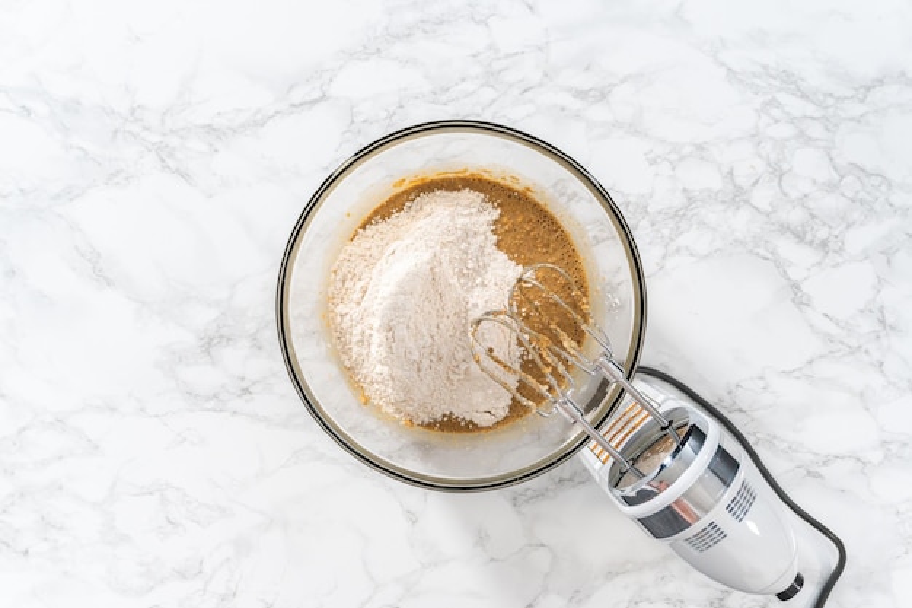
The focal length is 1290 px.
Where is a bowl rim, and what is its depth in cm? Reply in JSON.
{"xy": [287, 334], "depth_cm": 87.4}
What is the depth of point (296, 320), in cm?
88.4
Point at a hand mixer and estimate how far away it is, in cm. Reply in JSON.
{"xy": [651, 442], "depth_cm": 87.3}
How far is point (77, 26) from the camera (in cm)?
94.1
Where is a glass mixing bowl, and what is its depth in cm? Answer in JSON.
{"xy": [341, 223], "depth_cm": 89.0}
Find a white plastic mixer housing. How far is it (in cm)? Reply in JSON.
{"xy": [698, 497], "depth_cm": 82.8}
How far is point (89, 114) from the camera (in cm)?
94.2
